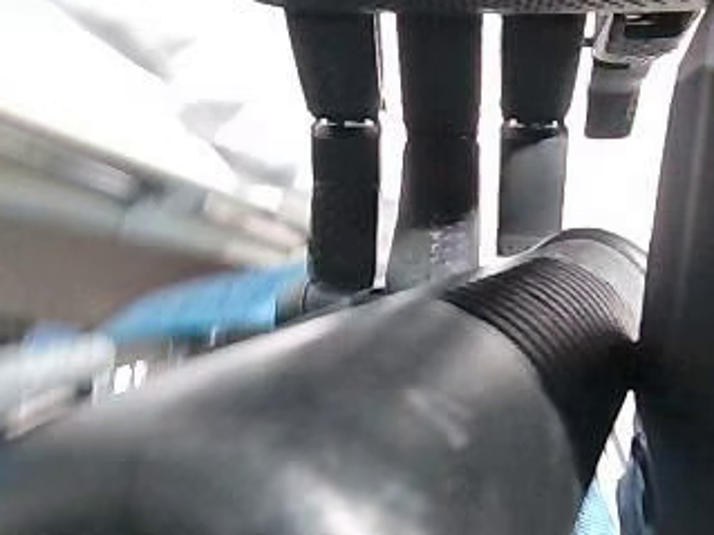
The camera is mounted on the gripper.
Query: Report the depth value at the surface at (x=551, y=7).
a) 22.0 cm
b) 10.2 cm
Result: b
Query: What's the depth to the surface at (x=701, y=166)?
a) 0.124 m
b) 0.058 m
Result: b
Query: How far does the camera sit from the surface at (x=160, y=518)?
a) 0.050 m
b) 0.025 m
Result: a
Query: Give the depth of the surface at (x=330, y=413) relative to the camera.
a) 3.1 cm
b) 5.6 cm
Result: b
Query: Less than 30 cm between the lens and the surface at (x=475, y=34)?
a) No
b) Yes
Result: b
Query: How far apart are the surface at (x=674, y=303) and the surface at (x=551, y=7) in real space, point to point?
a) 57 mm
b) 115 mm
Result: a
